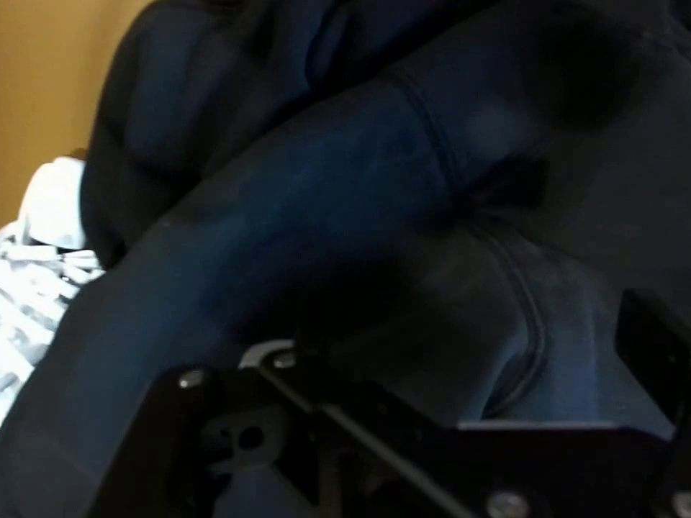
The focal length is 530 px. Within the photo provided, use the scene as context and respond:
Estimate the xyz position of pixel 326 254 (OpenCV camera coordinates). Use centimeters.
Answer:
(-0.9, -0.2, 26.2)

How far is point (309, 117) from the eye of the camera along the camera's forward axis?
0.251 m

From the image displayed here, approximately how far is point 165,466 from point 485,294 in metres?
0.180

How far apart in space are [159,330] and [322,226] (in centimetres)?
8.6

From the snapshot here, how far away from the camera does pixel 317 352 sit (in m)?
0.125

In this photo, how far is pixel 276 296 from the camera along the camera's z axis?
25.4 centimetres

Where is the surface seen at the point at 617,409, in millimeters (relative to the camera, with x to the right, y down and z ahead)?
(118, 65, 220)

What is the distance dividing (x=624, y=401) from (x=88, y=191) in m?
0.311

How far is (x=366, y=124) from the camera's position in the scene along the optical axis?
9.85 inches

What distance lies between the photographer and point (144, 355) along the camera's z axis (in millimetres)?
225

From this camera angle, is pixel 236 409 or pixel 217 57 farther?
pixel 217 57

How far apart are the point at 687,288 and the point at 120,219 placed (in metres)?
0.308

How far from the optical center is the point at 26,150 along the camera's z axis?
0.439m

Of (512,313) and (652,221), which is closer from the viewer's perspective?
(512,313)

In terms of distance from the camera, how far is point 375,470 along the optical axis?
3.32 inches

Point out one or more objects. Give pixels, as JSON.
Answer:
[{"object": "clear plastic bag", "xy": [24, 309]}]

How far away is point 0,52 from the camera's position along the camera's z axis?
1.468ft

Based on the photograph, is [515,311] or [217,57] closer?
[515,311]
